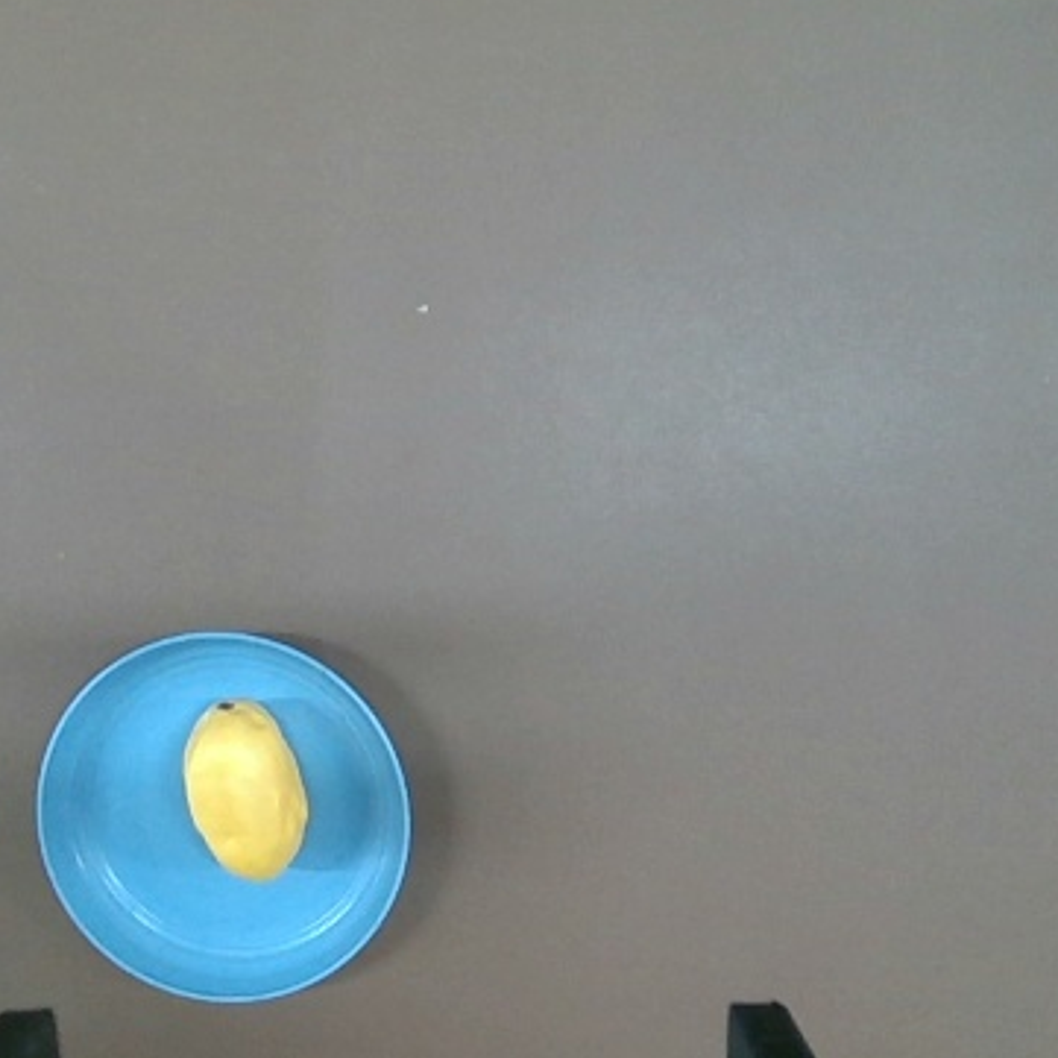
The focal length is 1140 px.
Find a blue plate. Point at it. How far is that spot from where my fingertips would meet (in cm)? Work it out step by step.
Where the fingertips would meet: at (395, 1027), depth ≈ 16.4 cm
Blue plate: at (191, 930), depth ≈ 61.3 cm
Ahead = object depth − fingertip depth = 61.3 − 16.4 = 44.9 cm
Right of the fingertips ≈ -14.0 cm
Down from the fingertips ≈ 11.2 cm
Total distance = √(ahead² + right² + down²) = √(44.9² + (-14.0)² + 11.2²) = 48.3 cm
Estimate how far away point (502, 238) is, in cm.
57.2
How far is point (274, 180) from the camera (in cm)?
57.7
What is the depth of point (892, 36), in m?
0.549
